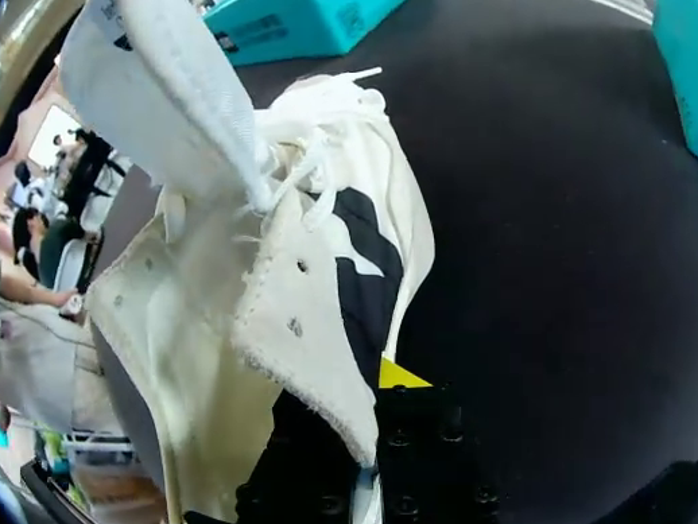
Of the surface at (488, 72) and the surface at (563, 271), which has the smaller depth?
For the surface at (488, 72) versus the surface at (563, 271), closer to the camera is the surface at (563, 271).

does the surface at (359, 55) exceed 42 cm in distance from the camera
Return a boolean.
false

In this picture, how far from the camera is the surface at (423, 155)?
The camera is separated from the surface at (423, 155) by 20.5 cm.

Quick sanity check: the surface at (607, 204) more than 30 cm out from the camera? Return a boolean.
false

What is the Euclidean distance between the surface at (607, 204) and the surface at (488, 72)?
Straight-line distance, the surface at (607, 204) to the surface at (488, 72): 16.6 cm.

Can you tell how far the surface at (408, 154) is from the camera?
In this image, the depth of the surface at (408, 154) is roughly 21.2 cm.

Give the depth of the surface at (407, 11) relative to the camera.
The surface at (407, 11) sits 28.9 cm from the camera.

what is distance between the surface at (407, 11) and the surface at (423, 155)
The 3D distance between the surface at (407, 11) and the surface at (423, 155) comes to 29.8 cm.

